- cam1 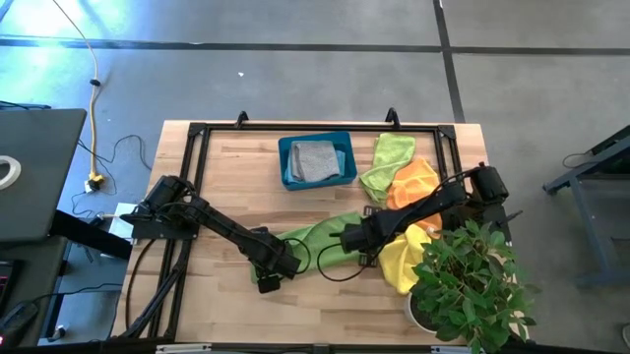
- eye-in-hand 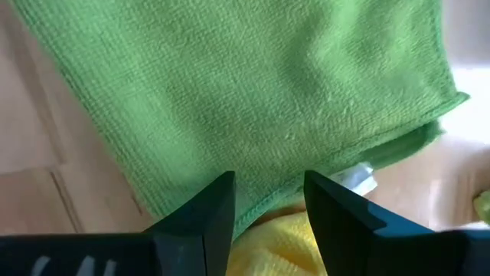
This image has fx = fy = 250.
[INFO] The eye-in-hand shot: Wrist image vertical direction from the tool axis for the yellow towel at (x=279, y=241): down
